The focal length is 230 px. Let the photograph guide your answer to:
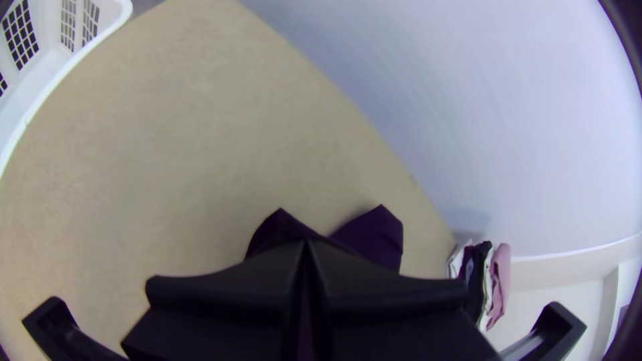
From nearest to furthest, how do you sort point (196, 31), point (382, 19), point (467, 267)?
point (196, 31) → point (382, 19) → point (467, 267)

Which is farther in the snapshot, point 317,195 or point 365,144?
point 365,144

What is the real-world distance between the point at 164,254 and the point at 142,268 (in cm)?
2.9

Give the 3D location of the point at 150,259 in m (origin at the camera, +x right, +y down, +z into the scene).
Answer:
(-0.152, 0.073, 0.183)

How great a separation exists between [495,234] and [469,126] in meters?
0.588

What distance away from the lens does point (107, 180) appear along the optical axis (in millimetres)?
166

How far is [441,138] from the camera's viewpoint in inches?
18.51

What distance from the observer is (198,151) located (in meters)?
0.232

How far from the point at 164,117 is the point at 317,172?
21.5cm

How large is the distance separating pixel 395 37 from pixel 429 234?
1.528 ft

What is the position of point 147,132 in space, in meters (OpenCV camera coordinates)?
(-0.167, -0.056, 0.199)

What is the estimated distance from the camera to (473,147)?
442 millimetres

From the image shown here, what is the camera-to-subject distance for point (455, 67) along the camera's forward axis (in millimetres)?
318

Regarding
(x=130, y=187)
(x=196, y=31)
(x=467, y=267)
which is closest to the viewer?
(x=130, y=187)

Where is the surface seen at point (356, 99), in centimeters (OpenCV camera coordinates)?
(11.4, -19.0, 47.9)

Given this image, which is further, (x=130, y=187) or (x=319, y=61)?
(x=319, y=61)

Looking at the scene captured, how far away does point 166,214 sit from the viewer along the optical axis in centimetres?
20.2

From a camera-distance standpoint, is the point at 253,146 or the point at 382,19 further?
the point at 382,19

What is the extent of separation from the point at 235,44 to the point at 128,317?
36.7 cm

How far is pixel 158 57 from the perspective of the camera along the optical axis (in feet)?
0.687

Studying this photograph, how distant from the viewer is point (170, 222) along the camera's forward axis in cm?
20.2

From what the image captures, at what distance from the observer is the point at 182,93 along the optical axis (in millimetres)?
227

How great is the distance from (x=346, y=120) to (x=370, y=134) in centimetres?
6.8
